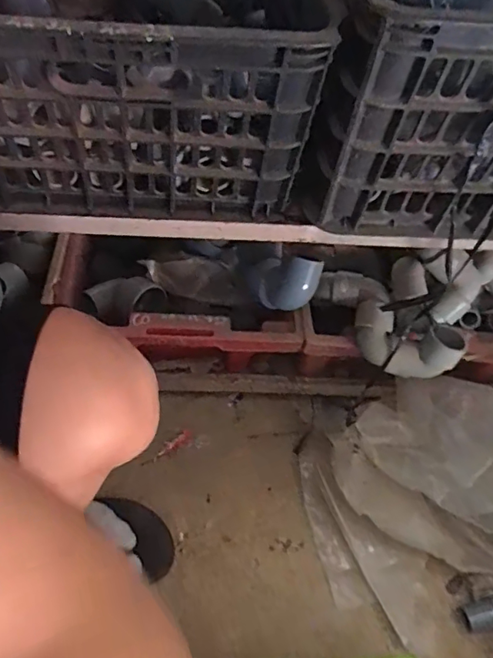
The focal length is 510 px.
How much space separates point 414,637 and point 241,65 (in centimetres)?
66.2

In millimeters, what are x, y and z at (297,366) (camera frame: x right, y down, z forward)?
(76, 54, 818)

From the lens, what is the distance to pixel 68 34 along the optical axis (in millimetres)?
295

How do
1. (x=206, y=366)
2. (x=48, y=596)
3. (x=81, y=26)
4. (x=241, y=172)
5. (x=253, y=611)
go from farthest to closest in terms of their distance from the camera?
(x=206, y=366) > (x=253, y=611) > (x=241, y=172) > (x=81, y=26) > (x=48, y=596)

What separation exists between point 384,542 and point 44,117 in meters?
0.645

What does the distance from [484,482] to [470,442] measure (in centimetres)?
5.1

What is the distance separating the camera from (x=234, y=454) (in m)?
0.763

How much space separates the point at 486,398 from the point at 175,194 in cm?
50.8

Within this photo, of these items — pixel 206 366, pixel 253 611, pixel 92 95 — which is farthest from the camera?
pixel 206 366

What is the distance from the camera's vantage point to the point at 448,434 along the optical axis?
703mm

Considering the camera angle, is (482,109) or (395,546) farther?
(395,546)

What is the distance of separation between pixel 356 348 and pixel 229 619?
366 mm

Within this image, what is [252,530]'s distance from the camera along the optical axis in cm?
71.4

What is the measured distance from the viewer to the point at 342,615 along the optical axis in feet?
2.218

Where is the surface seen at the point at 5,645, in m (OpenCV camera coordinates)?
(-0.073, 0.094, 0.161)

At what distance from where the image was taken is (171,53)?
0.318m

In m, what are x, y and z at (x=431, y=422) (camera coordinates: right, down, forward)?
(0.239, 0.118, 0.717)

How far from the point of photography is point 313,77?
349 mm

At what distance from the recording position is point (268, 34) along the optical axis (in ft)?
1.010

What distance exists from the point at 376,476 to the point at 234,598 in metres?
0.230

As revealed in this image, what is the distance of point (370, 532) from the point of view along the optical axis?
0.720 m

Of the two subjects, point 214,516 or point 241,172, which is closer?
point 241,172

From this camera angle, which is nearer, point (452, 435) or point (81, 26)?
point (81, 26)
